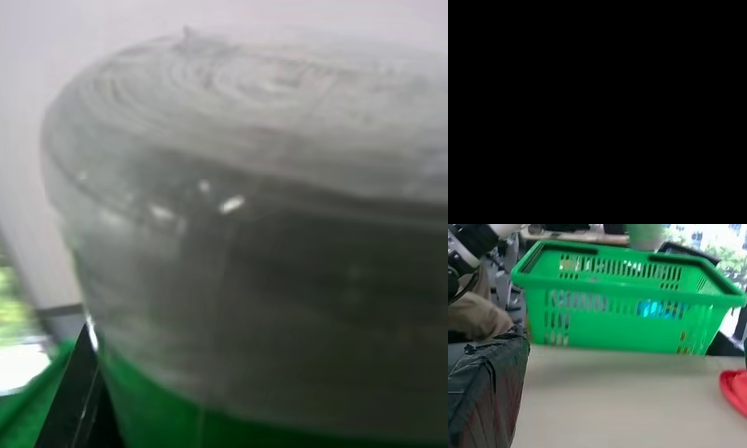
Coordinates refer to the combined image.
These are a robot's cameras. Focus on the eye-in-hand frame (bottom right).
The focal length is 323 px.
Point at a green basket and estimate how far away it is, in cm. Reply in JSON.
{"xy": [625, 305], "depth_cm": 54.6}
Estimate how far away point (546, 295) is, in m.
0.539
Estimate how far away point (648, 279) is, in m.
0.809
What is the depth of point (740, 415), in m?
0.425
